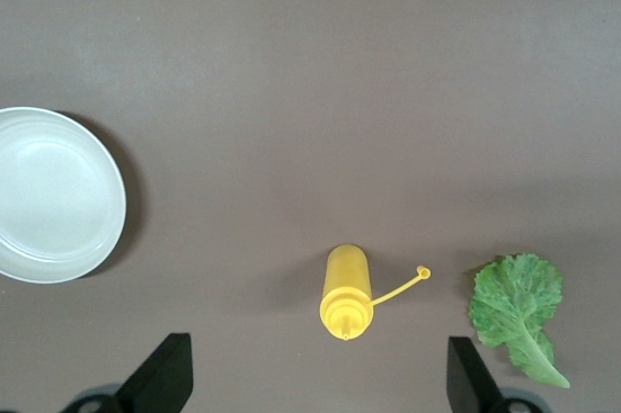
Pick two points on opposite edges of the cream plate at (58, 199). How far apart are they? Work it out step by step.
Real size ≈ 19.2 cm
Edge pixels: (57, 114), (57, 281)
Apparent size = 281 - 114 = 167 px
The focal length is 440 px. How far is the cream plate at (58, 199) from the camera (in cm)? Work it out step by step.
Distance = focal length * real size / apparent size = 440 * 19.2 / 167 = 50.6 cm
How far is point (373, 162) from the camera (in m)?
0.50
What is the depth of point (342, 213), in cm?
51.1
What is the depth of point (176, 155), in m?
0.50
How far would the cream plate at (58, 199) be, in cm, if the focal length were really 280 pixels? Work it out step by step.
Distance = focal length * real size / apparent size = 280 * 19.2 / 167 = 32.2 cm
